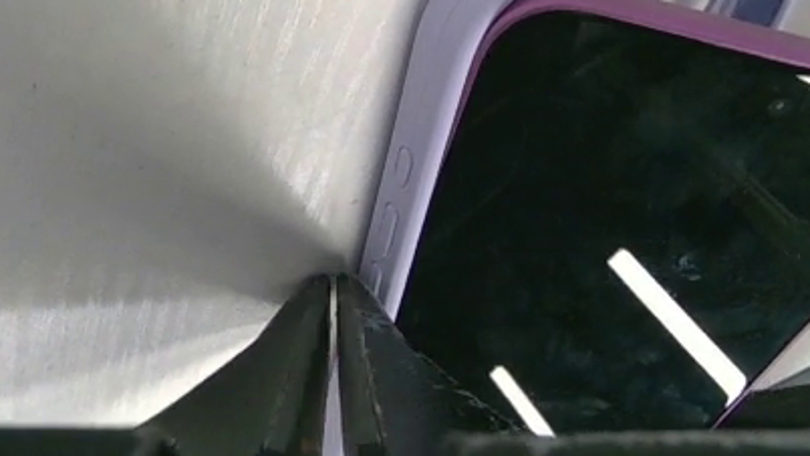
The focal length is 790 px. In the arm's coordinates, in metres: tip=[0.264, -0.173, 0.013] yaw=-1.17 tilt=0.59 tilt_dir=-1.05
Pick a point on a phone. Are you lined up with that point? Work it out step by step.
Phone: pixel (657, 182)
Going straight down, the gripper lands at: (328, 291)
Offset right in the image ≈ 0.041 m
Offset up in the image ≈ 0.033 m
Image right, in the arm's axes = (cos(yaw), sin(yaw)) = (cos(-1.17), sin(-1.17)) = (0.390, -0.921)
Image up, in the arm's axes = (-sin(yaw), cos(yaw)) = (0.921, 0.390)
Move = offset right × image right + offset up × image up = 0.041 × (0.390, -0.921) + 0.033 × (0.921, 0.390) = (0.046, -0.025) m
New position = tip + move = (0.264, -0.173) + (0.046, -0.025) = (0.310, -0.198) m
Distance to move = √(0.046² + (-0.025)²) = 0.052 m
Lined up (within 0.02 m)? 0.052 ≥ 0.02, so no
